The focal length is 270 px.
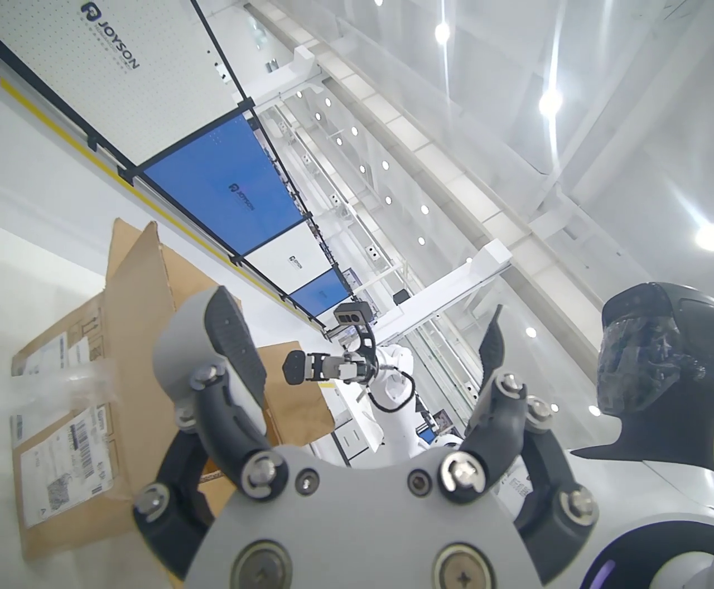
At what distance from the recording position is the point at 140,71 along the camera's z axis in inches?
60.63

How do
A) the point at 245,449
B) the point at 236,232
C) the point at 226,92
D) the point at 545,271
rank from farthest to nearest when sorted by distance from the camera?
1. the point at 545,271
2. the point at 236,232
3. the point at 226,92
4. the point at 245,449

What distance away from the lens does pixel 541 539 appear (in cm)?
5.6

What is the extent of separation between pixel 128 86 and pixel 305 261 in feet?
8.566

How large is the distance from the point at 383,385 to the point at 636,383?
15.19 inches

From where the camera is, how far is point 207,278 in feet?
1.638

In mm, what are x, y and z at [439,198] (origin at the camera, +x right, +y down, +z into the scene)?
(1588, -2022, 5627)

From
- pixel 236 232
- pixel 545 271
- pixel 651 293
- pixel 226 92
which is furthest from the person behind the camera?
pixel 545 271

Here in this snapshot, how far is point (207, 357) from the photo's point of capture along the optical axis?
7.9 cm

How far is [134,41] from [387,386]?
238.0 centimetres

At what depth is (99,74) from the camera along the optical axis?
144.1cm

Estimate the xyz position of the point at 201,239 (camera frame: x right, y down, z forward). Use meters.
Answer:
(-1.701, -0.571, 2.723)

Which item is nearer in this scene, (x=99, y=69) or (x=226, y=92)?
(x=99, y=69)

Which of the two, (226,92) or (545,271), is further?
(545,271)

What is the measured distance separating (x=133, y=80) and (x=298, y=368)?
7.580ft

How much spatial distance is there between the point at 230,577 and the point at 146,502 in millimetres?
34

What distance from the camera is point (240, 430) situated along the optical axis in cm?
7.0

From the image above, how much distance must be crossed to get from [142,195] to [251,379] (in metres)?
2.784

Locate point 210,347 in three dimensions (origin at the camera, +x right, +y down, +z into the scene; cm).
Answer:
(-4.7, 1.6, 8.0)

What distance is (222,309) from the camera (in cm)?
9.7

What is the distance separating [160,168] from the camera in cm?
206.8

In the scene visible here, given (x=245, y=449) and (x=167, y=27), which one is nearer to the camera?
(x=245, y=449)

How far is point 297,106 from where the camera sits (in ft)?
23.930
